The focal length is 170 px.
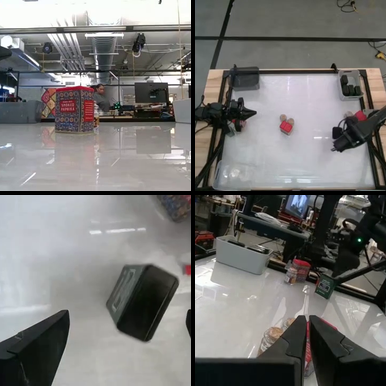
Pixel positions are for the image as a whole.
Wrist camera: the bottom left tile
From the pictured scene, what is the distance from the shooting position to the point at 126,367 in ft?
0.795

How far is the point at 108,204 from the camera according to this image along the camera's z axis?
0.675 feet

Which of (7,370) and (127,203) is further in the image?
(127,203)

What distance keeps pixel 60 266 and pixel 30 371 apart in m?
0.161

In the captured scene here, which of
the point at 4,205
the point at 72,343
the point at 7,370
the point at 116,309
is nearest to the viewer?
the point at 7,370

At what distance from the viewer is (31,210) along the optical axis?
205 millimetres

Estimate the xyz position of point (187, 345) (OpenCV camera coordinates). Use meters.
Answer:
(0.136, 0.081, 0.241)

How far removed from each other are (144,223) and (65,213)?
97 millimetres

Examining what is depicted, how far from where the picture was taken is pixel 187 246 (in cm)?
21.6

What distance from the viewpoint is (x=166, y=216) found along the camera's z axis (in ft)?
0.687

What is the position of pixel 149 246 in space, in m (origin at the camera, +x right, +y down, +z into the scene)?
(0.069, -0.056, 0.215)

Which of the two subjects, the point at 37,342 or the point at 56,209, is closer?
the point at 37,342

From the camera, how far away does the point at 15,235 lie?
0.209 metres

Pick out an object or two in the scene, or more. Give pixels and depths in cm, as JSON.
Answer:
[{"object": "black blocky spice container", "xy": [143, 301], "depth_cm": 13.7}]

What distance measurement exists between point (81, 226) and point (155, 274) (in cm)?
11.8

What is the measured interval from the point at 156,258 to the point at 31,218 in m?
0.157

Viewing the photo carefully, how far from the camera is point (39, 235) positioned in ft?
0.688

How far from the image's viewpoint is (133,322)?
5.49 inches
